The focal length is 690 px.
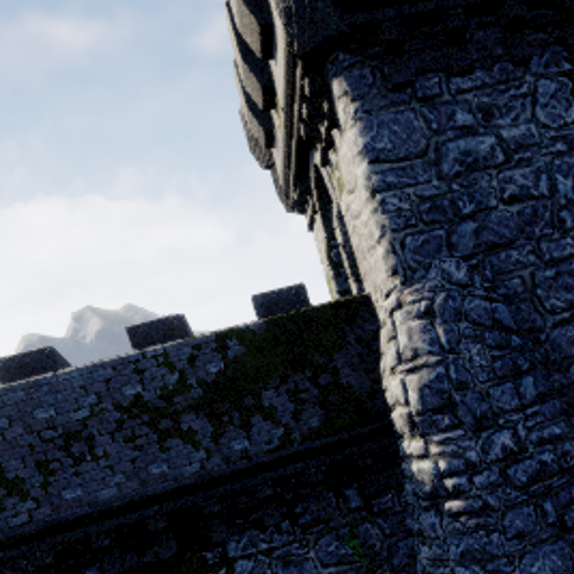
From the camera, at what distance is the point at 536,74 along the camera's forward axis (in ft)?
37.1

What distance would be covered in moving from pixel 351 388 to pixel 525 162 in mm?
5169

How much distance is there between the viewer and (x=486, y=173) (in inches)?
436

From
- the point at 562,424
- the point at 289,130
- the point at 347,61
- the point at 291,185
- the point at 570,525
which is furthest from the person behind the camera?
the point at 291,185

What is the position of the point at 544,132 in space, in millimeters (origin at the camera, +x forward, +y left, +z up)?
(11190, -4202, 2499)

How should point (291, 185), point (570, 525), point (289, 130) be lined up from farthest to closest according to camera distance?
point (291, 185)
point (289, 130)
point (570, 525)

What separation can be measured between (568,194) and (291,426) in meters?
6.48

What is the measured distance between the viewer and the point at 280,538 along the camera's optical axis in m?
13.2

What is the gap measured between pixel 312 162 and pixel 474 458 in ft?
27.5

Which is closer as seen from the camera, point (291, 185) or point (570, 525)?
point (570, 525)

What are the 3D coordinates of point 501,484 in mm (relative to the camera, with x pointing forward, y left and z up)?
(9719, -3219, -2969)

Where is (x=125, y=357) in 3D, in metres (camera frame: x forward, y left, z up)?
(13.21, 2.79, -1.37)

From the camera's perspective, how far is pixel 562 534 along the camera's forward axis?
9691 mm

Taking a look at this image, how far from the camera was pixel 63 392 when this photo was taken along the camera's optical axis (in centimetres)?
1312

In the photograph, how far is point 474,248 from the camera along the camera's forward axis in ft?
35.8

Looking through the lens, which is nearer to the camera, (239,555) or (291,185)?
(239,555)

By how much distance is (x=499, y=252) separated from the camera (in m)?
10.9

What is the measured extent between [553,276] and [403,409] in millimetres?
3308

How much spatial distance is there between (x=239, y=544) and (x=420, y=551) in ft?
12.7

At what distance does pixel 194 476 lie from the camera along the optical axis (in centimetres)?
1291

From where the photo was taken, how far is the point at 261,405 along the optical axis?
1310 centimetres

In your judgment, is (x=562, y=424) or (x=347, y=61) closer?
(x=562, y=424)

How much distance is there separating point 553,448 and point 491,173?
4.51 meters
